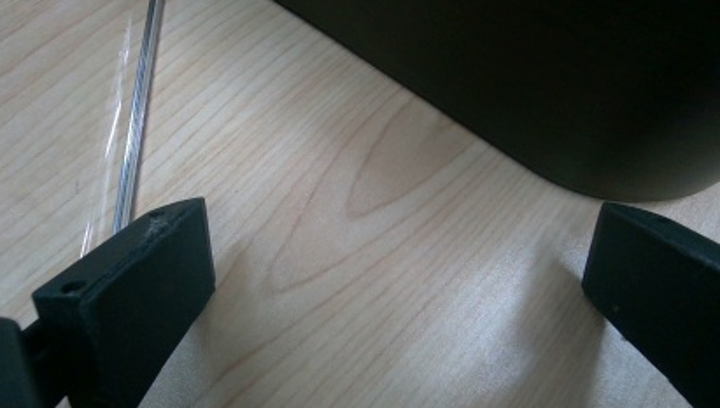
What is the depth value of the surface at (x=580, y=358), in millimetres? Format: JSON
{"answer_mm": 88}
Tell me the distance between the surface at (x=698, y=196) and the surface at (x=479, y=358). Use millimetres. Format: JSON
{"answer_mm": 79}
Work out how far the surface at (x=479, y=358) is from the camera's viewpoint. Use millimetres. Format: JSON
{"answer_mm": 88}
